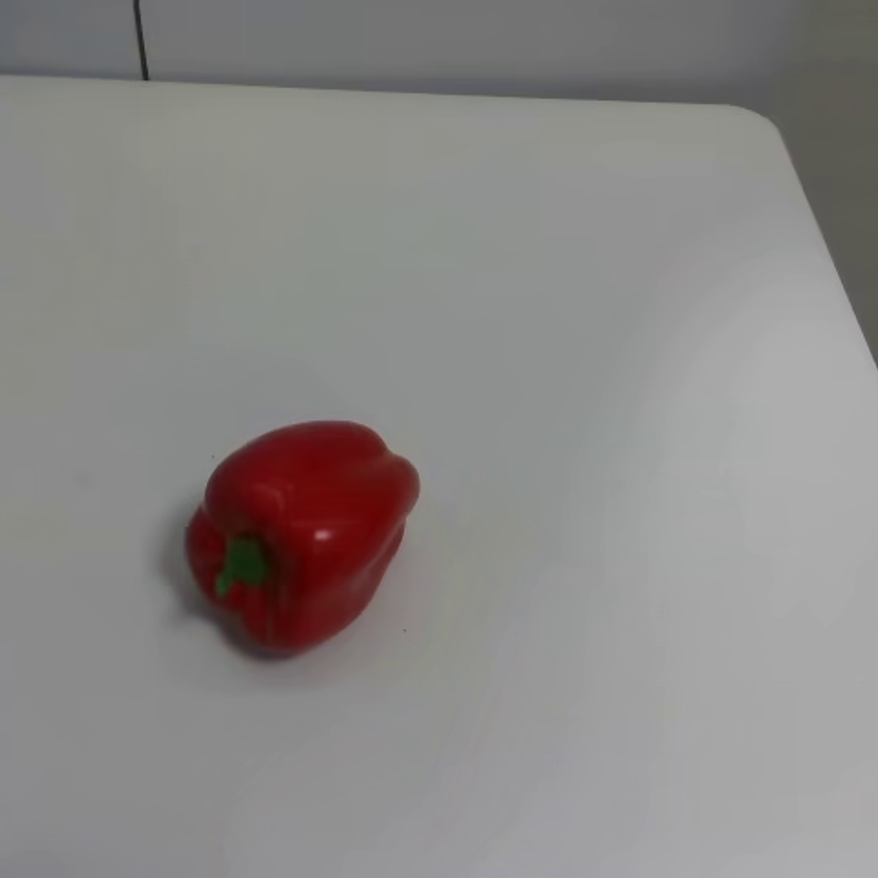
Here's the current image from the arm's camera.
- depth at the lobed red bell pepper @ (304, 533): 37 centimetres
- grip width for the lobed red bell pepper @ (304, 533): 9 centimetres
